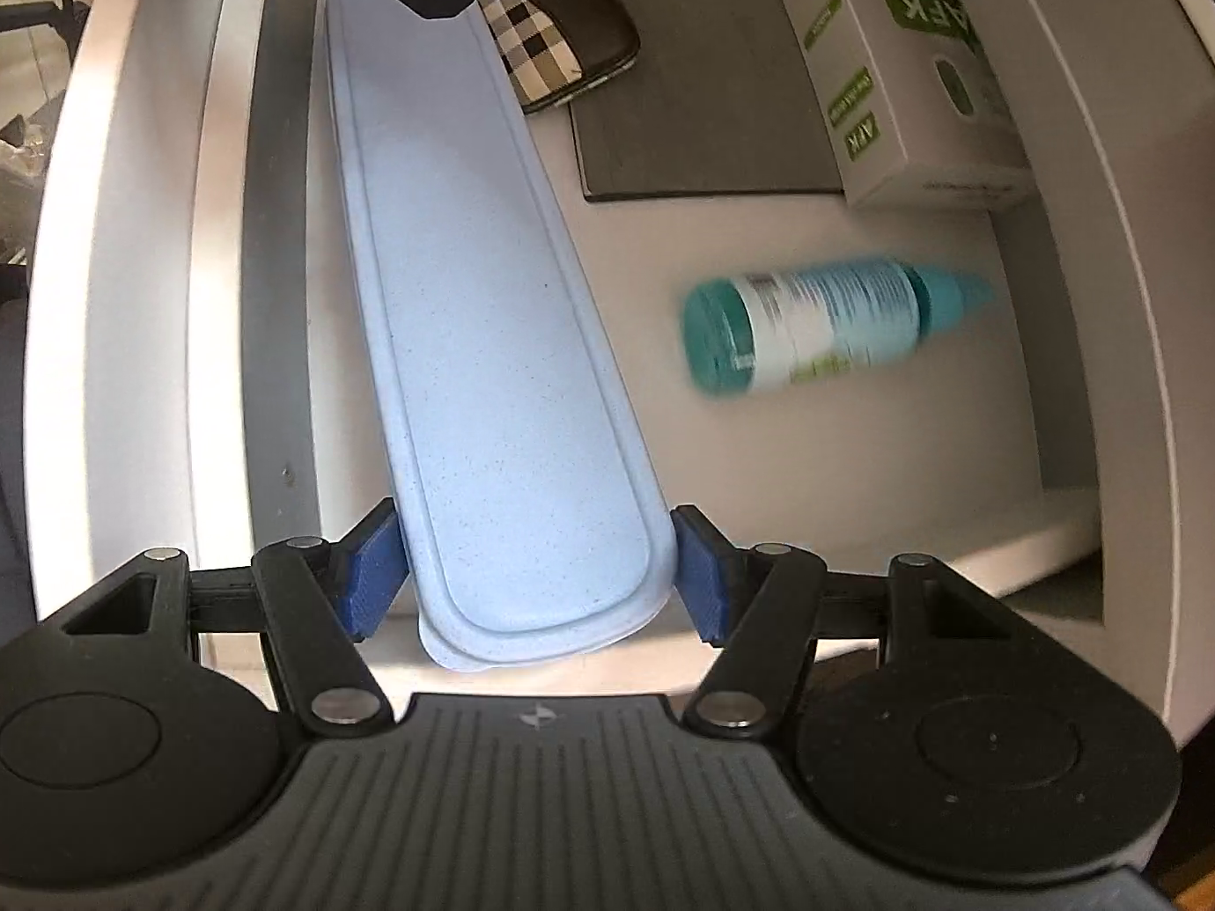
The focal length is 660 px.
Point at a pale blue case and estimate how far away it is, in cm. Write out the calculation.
Position in the image: (452, 317)
Endpoints: (366, 335), (590, 293)
Apparent size = sqrt((590 - 366)**2 + (335 - 293)**2) = 228 px
Real size ~ 5.0 cm
Distance from the camera = focal length * real size / apparent size = 660 * 5.0 / 228 = 14.5 cm
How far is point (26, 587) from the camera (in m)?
0.195
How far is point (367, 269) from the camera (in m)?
0.146
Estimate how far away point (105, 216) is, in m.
0.119
